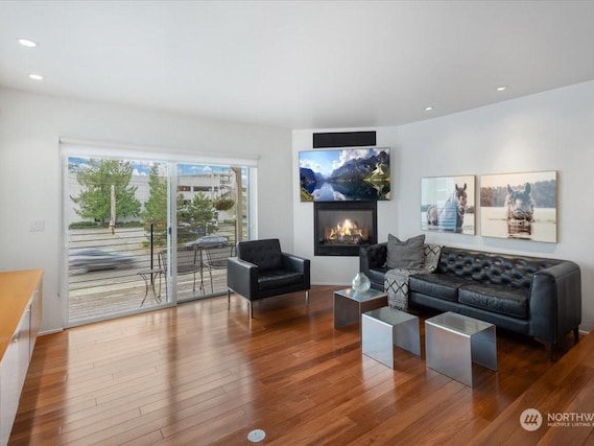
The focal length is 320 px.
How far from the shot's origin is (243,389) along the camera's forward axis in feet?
8.27

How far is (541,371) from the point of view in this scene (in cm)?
270

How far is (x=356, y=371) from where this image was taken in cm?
275

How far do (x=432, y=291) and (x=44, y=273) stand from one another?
4457 mm

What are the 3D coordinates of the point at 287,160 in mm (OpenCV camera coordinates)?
(-163, -1078, 5472)

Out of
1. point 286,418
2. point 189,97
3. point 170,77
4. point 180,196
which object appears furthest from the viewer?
point 180,196

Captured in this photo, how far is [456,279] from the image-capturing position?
12.9 feet

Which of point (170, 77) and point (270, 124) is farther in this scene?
point (270, 124)

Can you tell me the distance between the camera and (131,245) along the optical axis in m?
4.29

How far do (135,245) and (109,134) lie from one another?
4.83 ft

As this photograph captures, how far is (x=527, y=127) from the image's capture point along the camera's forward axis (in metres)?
3.86

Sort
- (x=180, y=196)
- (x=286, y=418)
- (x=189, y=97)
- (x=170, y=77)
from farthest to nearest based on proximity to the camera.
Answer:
(x=180, y=196), (x=189, y=97), (x=170, y=77), (x=286, y=418)

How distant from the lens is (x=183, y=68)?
9.82 feet

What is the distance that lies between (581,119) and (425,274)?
2370mm

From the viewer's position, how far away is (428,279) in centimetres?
391

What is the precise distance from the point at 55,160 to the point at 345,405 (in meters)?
3.92

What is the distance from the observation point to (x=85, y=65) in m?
2.90

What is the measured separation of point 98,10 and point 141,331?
3118 mm

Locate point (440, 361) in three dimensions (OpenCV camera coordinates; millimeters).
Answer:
(1214, 1180, 2707)

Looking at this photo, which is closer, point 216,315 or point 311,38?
point 311,38

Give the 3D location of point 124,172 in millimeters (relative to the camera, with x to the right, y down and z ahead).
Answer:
(-2274, -661, 4184)

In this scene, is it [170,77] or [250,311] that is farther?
[250,311]

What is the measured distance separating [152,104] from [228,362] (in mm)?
3218
